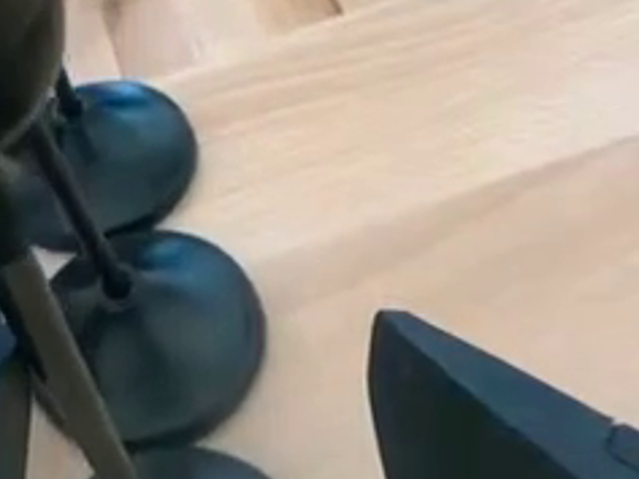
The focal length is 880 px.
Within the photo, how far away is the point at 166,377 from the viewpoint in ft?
0.746

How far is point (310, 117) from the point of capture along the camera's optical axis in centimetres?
29.3

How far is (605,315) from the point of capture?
0.246 metres

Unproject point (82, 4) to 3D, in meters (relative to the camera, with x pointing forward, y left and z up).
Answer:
(0.568, 0.159, 0.159)

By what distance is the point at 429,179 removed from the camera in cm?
27.5

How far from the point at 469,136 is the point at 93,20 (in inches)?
13.95

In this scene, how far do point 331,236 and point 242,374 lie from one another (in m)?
0.053

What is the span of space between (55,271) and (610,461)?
21.5cm

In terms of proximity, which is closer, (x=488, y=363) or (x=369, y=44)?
(x=488, y=363)

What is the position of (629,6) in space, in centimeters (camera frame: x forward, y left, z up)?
(30.8, -9.7, 7.6)

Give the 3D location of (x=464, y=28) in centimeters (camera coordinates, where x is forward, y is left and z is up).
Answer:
(30.8, -4.7, 7.1)

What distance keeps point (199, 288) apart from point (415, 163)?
3.13 inches

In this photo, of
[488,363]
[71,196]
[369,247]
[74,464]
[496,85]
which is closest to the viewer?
[488,363]

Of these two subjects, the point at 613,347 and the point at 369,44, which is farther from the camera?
the point at 369,44

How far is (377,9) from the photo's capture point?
0.318 metres

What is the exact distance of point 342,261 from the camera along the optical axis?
261mm

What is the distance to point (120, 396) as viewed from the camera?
0.225m

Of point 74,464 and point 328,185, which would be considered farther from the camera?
point 328,185

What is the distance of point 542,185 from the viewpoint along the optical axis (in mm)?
270

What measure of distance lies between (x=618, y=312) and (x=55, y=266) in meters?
0.158

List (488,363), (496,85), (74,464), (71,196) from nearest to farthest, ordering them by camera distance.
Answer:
(488,363)
(71,196)
(74,464)
(496,85)

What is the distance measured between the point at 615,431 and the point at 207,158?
219mm

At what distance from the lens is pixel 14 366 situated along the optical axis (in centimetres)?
8.6
